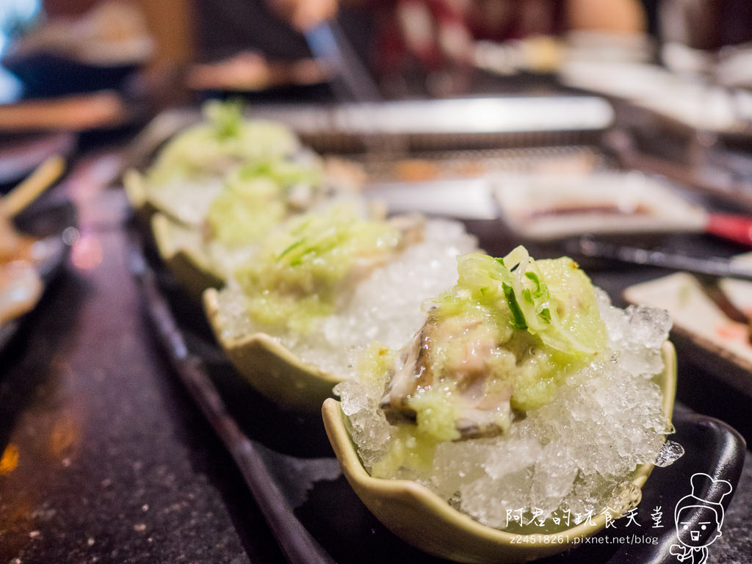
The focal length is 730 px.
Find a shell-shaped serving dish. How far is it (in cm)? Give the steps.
Pixel: (272, 365)
Edge pixels: (204, 308), (321, 402)
Size in pixels = √((321 - 204)² + (402 - 308)²) = 150 px
Physical size ≈ 4.4 cm
Depth = focal length · physical size / size in pixels = 730 · 4.4 / 150 = 21.4 cm
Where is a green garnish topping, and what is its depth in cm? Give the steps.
Pixel: (312, 265)
Edge pixels: (247, 306), (384, 222)
Size in pixels = √((384 - 247)² + (306 - 222)²) = 161 px
Physical size ≈ 5.1 cm
Depth = focal length · physical size / size in pixels = 730 · 5.1 / 161 = 23.1 cm
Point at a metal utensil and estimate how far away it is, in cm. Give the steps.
Pixel: (341, 62)
Edge pixels: (316, 26), (369, 100)
Size in pixels = √((369 - 316)² + (100 - 26)²) = 91 px
Physical size ≈ 7.0 cm
Depth = focal length · physical size / size in pixels = 730 · 7.0 / 91 = 56.2 cm
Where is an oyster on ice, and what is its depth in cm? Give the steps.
Pixel: (497, 344)
Edge pixels: (388, 418), (590, 281)
Size in pixels = √((590 - 388)² + (418 - 281)²) = 244 px
Physical size ≈ 5.9 cm
Depth = focal length · physical size / size in pixels = 730 · 5.9 / 244 = 17.7 cm
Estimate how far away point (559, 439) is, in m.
0.178
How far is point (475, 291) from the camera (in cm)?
18.5
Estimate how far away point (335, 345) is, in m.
0.223
